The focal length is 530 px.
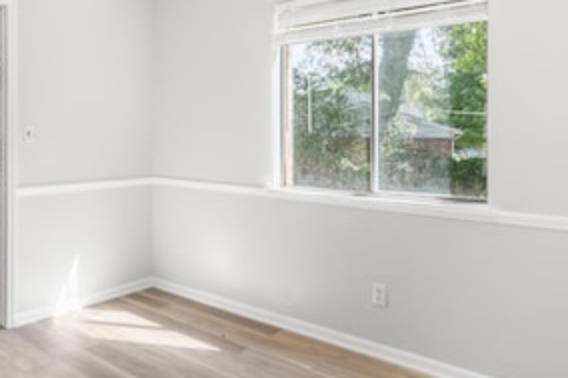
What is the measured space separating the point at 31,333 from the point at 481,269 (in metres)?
2.73

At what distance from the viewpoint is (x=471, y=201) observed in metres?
3.22

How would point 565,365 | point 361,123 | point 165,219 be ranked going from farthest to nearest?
1. point 165,219
2. point 361,123
3. point 565,365

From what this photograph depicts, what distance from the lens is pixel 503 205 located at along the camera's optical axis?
3.04 meters

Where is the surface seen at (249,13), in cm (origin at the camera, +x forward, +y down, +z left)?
(378, -128, 28)

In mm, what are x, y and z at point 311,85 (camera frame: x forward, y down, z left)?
(3711, -721, -146)

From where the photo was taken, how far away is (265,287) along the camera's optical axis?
153 inches

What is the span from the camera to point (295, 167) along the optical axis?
3839 mm

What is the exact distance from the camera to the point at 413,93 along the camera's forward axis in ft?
11.0

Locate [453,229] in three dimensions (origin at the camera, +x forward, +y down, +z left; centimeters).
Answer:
(316, 20, -86)

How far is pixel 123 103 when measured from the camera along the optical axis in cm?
411

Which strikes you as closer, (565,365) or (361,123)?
(565,365)

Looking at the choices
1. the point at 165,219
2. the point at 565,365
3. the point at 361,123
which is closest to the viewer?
the point at 565,365

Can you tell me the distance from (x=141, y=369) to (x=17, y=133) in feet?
5.70

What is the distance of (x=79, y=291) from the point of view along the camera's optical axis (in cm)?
387

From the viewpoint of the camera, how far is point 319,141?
12.2ft

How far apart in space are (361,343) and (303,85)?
1701mm

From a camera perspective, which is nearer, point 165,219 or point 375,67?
point 375,67

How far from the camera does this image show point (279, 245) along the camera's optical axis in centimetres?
379

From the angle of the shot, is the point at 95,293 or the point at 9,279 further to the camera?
the point at 95,293

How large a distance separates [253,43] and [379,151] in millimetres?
1162

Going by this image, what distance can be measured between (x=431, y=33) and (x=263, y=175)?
54.9 inches

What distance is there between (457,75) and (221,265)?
6.81 feet
